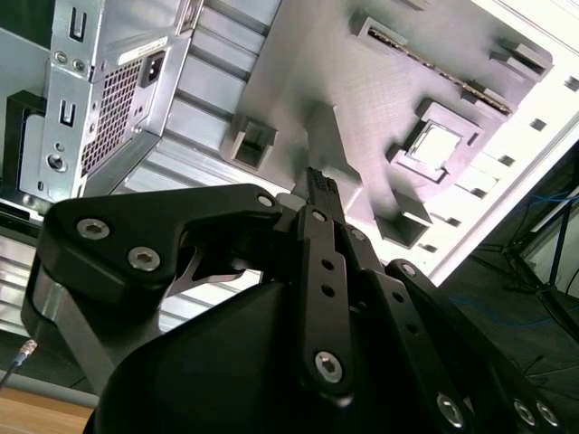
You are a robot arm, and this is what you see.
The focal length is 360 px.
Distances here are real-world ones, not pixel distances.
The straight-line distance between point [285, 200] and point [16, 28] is 13.8 cm.
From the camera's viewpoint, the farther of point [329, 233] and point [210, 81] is point [210, 81].
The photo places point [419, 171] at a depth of 33.7 cm.
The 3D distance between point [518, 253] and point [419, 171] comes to 120.0 cm.
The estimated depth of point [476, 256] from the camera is 142.2 cm.
